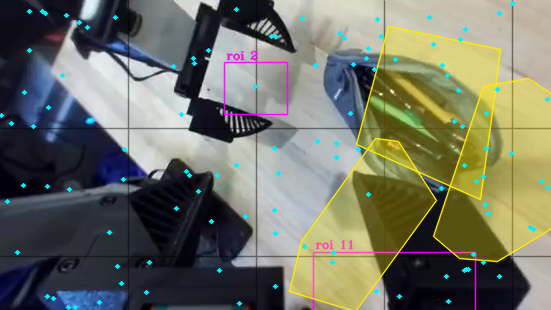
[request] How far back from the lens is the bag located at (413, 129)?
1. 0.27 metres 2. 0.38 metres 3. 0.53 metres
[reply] 2
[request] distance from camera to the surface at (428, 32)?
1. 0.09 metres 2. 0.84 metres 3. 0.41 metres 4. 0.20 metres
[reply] 3
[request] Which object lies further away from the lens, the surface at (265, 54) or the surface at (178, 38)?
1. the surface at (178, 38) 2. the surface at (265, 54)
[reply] 2
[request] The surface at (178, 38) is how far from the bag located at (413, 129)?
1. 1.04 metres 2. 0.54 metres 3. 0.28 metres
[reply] 3
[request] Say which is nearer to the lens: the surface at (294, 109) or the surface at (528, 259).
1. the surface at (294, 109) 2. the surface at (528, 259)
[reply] 2
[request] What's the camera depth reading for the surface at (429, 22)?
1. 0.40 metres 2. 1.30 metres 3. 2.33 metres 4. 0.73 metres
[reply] 1
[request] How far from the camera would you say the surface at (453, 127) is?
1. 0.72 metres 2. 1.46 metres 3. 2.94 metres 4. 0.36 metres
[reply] 4
